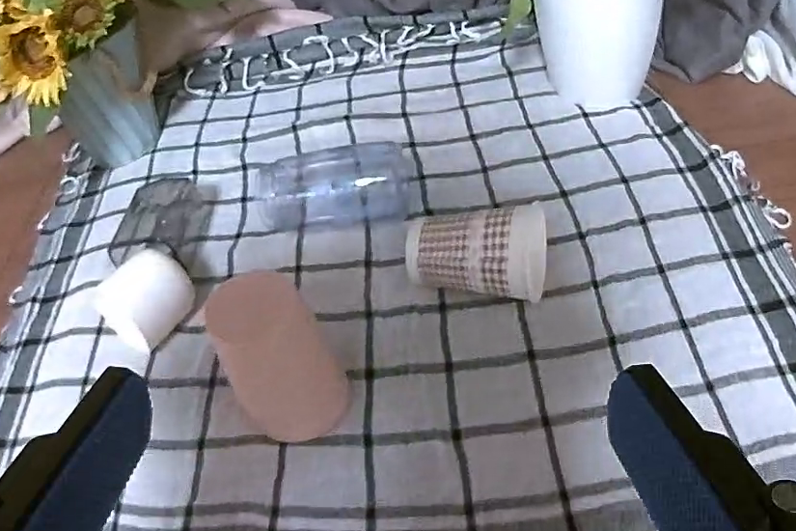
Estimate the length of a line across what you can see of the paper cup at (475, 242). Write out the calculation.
True size: about 5.5 cm
Edge pixels: (474, 291), (477, 212)
Apparent size = sqrt((477 - 474)^2 + (291 - 212)^2) = 79 px
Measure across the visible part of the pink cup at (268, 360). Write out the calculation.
True size: about 6.2 cm
Edge pixels: (230, 382), (322, 332)
Apparent size = sqrt((322 - 230)^2 + (382 - 332)^2) = 105 px
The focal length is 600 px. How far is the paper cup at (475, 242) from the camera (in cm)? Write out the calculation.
Depth = focal length * true size / apparent size = 600 * 5.5 / 79 = 41.8 cm
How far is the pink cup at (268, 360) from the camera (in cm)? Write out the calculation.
Depth = focal length * true size / apparent size = 600 * 6.2 / 105 = 35.4 cm
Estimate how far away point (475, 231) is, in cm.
40.2
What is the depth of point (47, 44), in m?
0.47
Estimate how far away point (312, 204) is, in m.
0.53
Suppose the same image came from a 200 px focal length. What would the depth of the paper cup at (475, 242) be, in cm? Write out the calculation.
Depth = focal length * true size / apparent size = 200 * 5.5 / 79 = 13.9 cm
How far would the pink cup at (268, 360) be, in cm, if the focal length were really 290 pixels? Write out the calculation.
Depth = focal length * true size / apparent size = 290 * 6.2 / 105 = 17.1 cm
